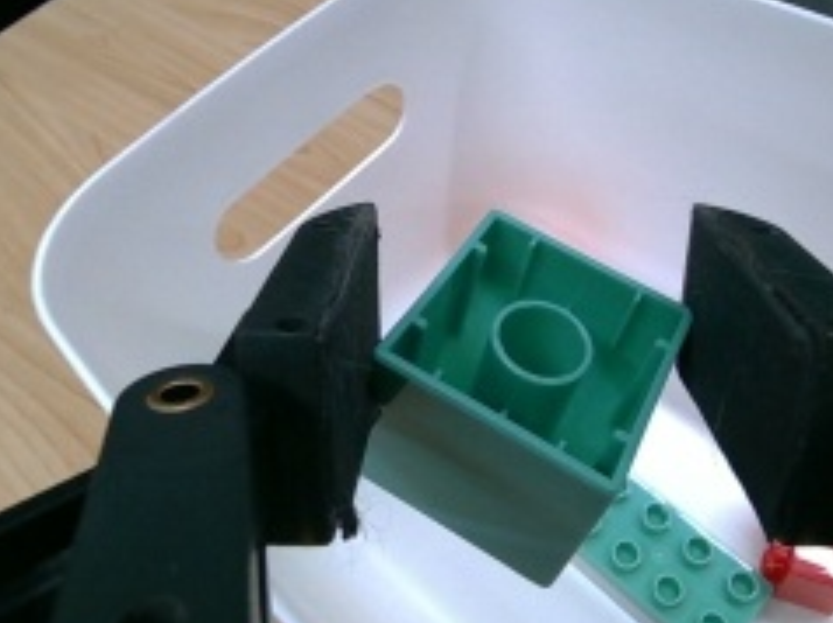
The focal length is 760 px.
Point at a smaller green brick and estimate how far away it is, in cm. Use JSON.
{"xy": [659, 565], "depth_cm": 24.5}
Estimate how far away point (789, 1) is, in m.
1.42
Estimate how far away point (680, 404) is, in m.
0.29
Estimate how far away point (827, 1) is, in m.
1.40
